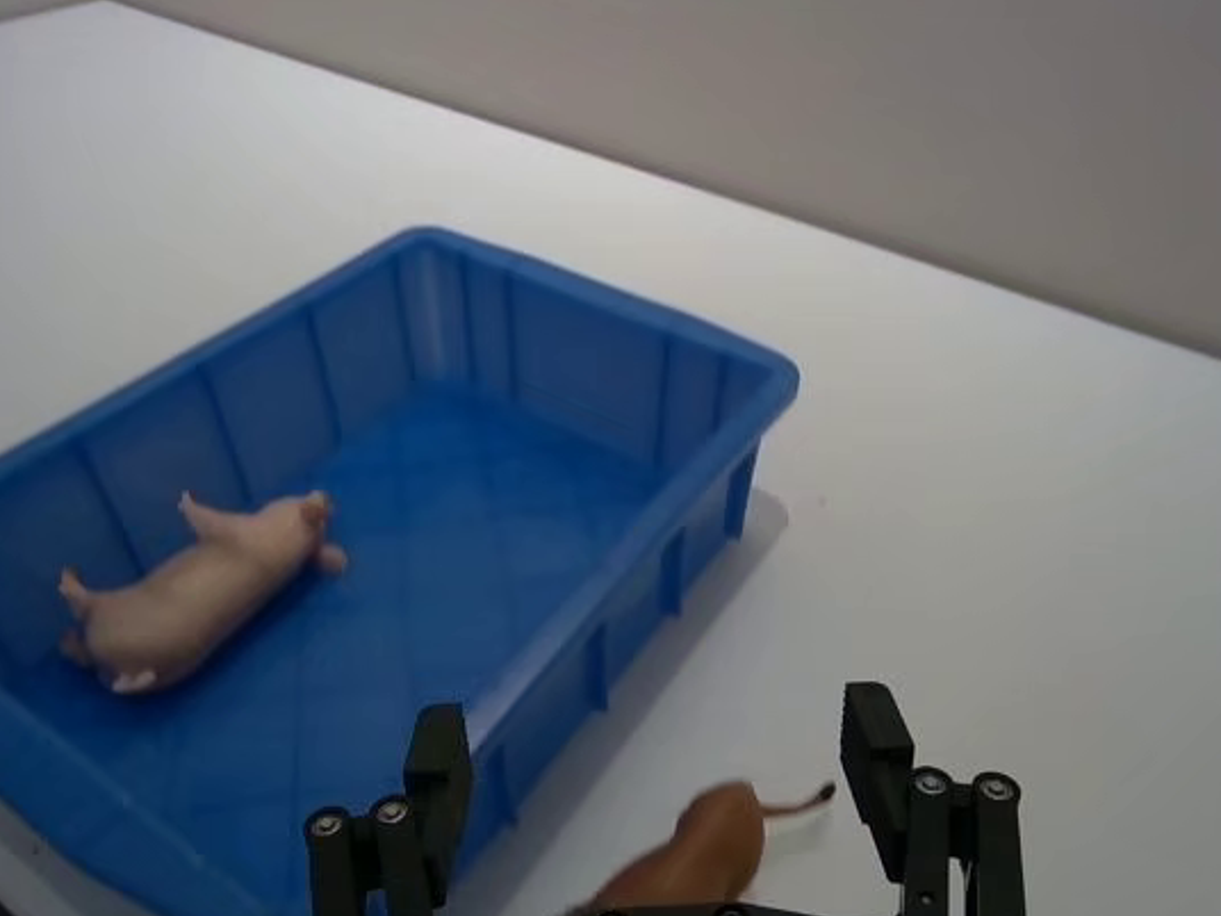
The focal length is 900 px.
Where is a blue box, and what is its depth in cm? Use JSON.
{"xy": [529, 438], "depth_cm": 37.9}
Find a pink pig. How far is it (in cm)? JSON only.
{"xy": [149, 632], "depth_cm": 26.3}
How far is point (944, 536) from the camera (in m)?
0.354
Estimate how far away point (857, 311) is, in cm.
47.3
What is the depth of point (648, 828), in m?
0.261
